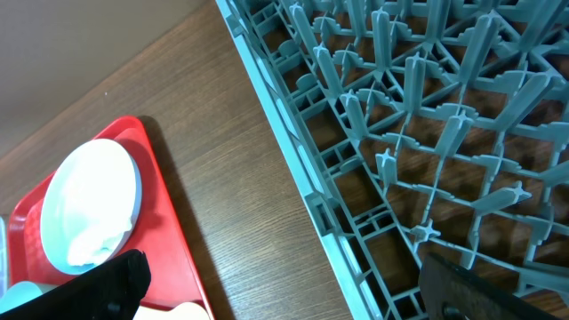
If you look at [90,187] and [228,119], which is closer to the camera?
[228,119]

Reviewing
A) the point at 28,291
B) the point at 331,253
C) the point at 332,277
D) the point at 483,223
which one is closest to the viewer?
the point at 331,253

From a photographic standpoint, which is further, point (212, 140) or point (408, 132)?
point (212, 140)

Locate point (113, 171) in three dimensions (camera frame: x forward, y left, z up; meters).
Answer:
(0.403, 0.237, -0.017)

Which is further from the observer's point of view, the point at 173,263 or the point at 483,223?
the point at 173,263

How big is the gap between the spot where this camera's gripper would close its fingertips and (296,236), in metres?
0.206

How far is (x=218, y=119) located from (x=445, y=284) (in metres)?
0.330

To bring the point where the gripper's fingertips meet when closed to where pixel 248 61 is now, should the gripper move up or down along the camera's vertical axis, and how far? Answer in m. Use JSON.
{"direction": "up", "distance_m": 0.118}

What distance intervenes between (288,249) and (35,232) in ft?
1.385

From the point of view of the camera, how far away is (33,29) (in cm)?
37.8

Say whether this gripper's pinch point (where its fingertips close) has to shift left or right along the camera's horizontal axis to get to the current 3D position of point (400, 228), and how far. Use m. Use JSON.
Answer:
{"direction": "right", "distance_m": 0.102}

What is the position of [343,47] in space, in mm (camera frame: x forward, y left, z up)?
(323, -70, 126)

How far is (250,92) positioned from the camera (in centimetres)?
36.4

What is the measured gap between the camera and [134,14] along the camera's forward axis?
413mm

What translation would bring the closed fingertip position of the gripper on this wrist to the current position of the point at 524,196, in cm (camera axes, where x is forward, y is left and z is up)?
(6.5, -13.6, 1.4)

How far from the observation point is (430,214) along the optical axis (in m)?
0.252

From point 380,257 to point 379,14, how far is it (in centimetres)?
20.3

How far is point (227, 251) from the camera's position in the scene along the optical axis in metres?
0.319

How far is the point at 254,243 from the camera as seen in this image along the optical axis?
31.0 cm

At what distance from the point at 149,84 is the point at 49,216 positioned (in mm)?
242

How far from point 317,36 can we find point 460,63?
5.96 inches

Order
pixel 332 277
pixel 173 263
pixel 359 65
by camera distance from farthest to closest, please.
pixel 173 263 → pixel 359 65 → pixel 332 277

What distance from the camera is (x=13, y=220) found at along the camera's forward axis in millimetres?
454

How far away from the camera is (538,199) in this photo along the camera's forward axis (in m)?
0.224

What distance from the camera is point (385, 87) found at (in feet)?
0.927

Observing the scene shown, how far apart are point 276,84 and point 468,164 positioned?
0.614ft

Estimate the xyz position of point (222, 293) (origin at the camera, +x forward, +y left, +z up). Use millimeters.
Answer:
(309, 63, -145)
